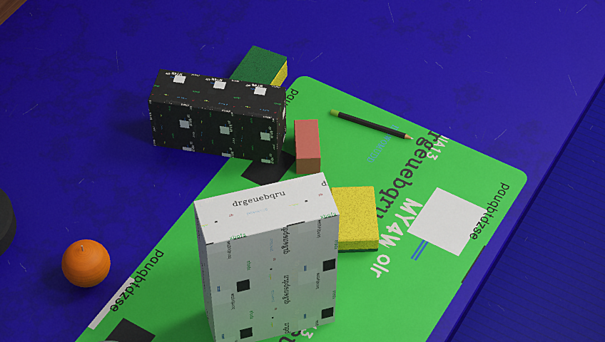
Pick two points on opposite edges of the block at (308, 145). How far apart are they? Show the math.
True span ≈ 3.3 cm
Edges: (294, 147), (318, 145)
Apparent span = √((318 - 294)² + (147 - 145)²) = 24 px
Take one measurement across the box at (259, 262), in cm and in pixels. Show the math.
True span ≈ 16.6 cm
Edges: (201, 276), (337, 245)
Apparent span = √((337 - 201)² + (276 - 245)²) = 139 px
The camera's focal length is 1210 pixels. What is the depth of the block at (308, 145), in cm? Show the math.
Distance from the camera = focal length · true span / apparent span = 1210 · 3.3 / 24 = 166.4 cm
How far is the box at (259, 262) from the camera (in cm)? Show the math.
Distance from the camera = focal length · true span / apparent span = 1210 · 16.6 / 139 = 144.5 cm
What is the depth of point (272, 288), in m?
1.429
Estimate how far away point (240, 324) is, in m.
1.469
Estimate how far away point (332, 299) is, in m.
1.485
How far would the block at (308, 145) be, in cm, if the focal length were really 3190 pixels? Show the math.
Distance from the camera = focal length · true span / apparent span = 3190 · 3.3 / 24 = 438.6 cm
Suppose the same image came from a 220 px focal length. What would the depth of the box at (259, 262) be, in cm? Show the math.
Distance from the camera = focal length · true span / apparent span = 220 · 16.6 / 139 = 26.3 cm
